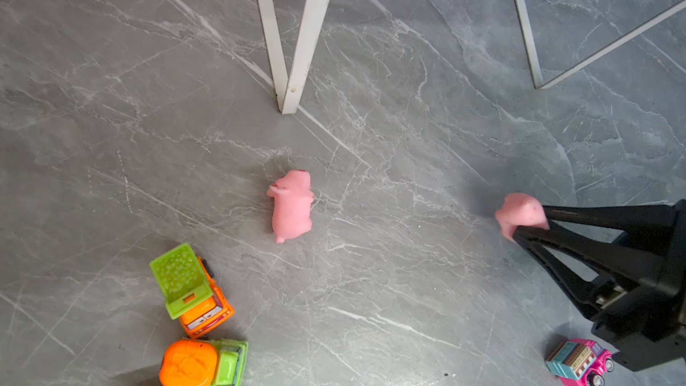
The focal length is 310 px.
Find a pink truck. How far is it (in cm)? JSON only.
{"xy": [580, 361], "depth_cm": 27.1}
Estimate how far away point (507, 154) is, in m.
0.306
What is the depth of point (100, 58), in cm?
20.9
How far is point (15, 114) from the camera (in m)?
0.192
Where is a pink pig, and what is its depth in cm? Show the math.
Pixel: (292, 195)
Opposite edges: (274, 208), (312, 201)
Apparent span = √((312 - 274)² + (208 - 201)²) = 39 px
Actual span ≈ 2.6 cm
Depth = focal length × actual span / apparent span = 310 × 2.6 / 39 = 20.7 cm
